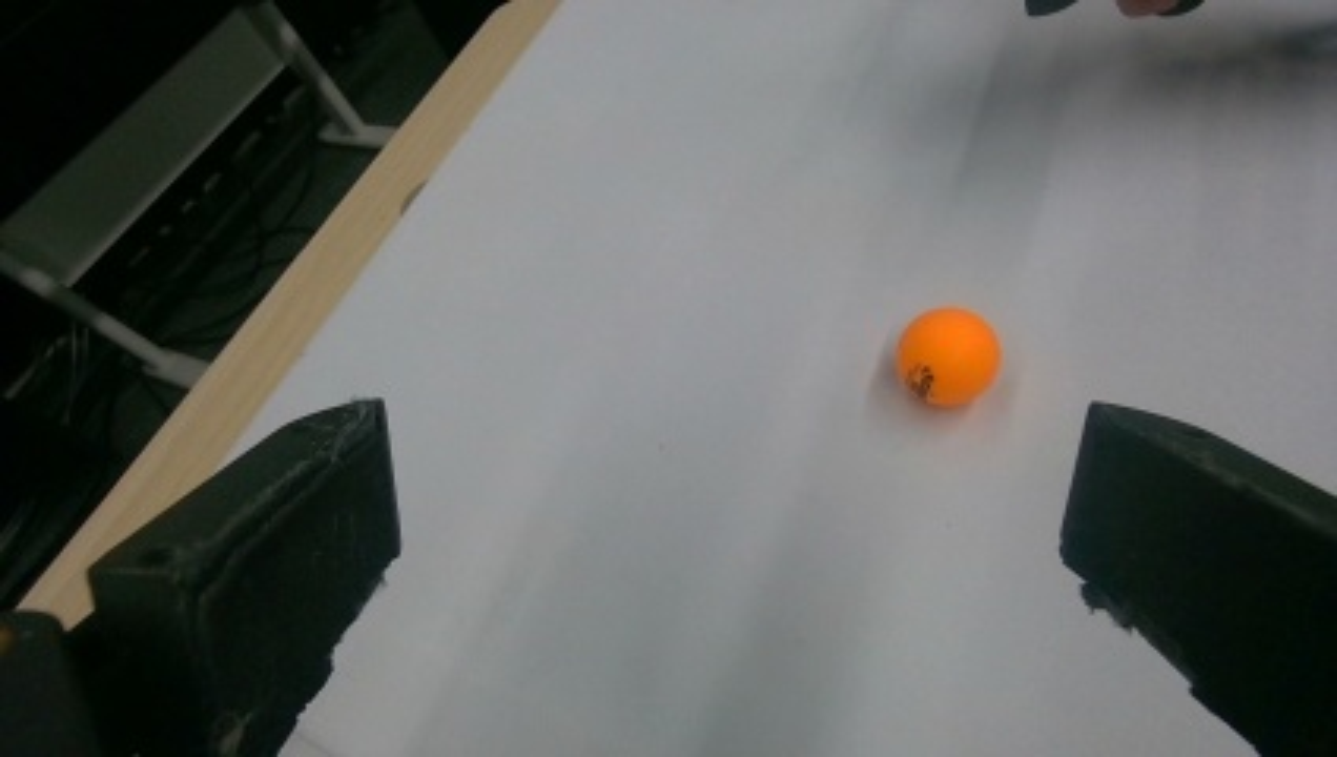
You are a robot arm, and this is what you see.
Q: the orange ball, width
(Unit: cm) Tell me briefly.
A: The estimated width of the orange ball is 3.8 cm.
